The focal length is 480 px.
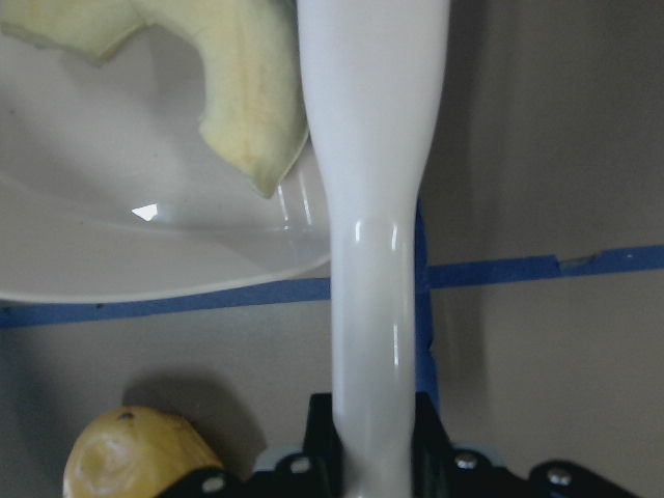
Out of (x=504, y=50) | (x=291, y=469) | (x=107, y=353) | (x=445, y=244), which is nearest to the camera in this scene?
(x=291, y=469)

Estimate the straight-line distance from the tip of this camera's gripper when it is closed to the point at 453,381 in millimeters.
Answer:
62

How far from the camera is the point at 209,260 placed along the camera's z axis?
0.624 feet

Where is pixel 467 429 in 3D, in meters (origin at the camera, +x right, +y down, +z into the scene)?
(0.058, 0.082, 0.213)

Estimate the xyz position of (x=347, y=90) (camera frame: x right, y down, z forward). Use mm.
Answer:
(2, -37, 114)

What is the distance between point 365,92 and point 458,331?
121 millimetres

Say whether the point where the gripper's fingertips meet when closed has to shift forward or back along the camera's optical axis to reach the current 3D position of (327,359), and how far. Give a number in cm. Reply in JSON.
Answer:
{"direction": "forward", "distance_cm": 5.0}

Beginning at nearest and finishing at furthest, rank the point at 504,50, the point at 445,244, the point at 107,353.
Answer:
the point at 504,50, the point at 445,244, the point at 107,353

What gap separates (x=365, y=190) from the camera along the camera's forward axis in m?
0.12

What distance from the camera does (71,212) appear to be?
0.638ft

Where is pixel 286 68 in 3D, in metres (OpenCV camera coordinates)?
(-0.017, -0.058, 0.158)

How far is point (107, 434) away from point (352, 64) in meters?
0.17

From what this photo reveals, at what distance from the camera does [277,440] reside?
224 millimetres

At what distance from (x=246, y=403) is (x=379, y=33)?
0.561 ft

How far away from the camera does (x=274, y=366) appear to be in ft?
0.70

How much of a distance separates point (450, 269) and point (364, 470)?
0.307 feet

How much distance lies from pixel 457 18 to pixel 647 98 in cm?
7.3

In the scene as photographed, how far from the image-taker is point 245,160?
166 mm

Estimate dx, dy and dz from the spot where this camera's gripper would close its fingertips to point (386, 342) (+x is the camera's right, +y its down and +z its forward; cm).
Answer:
(0.1, -3.6, -3.9)

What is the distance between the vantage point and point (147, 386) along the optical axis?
0.730ft

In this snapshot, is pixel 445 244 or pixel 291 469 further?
pixel 445 244

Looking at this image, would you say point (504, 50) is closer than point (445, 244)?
Yes

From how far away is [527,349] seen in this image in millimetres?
200

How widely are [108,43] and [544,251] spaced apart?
182mm

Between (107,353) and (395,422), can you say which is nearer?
(395,422)

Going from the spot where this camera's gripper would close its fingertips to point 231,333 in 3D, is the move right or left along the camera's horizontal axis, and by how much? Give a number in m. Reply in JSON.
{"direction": "left", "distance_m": 0.057}

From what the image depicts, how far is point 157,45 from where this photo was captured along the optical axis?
0.18 meters
